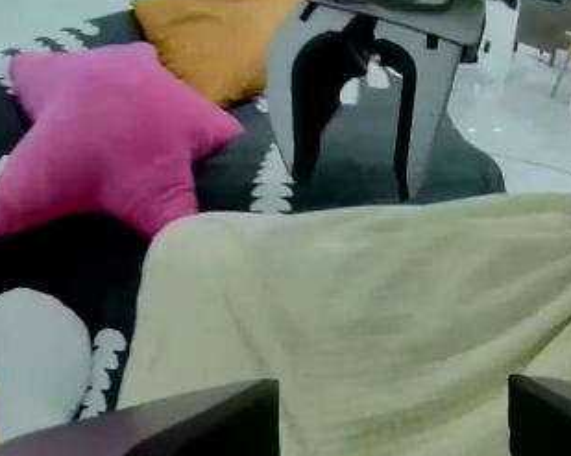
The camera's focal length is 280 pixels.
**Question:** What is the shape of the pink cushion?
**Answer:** A star

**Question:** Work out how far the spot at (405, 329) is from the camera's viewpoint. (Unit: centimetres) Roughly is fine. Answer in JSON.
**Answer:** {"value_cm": 14}

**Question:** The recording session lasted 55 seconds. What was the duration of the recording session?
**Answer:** The recording session lasted 55 seconds.

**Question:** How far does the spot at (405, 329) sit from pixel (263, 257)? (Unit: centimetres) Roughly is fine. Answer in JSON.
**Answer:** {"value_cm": 11}

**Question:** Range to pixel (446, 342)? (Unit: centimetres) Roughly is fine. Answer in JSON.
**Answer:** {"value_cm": 13}

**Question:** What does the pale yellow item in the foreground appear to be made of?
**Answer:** Soft woven fabric

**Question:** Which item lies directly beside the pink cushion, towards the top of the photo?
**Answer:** The orange cushion

